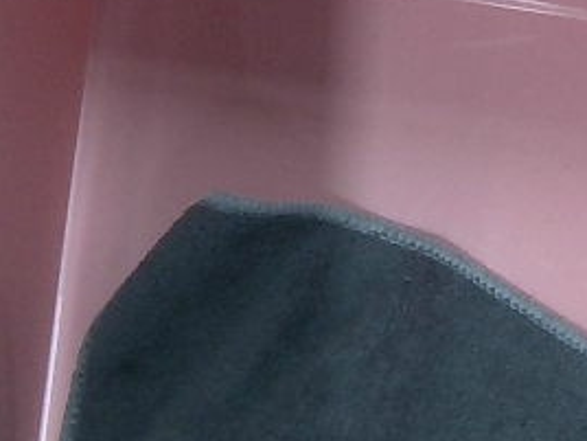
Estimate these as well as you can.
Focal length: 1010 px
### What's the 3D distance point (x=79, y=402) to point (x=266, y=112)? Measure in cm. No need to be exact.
12

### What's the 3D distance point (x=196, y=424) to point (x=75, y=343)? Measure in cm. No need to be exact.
6

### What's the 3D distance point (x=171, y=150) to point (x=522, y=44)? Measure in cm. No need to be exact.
13

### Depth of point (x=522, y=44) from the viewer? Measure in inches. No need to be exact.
13

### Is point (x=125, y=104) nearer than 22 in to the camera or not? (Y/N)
Y

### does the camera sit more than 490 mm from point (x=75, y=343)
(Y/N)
N

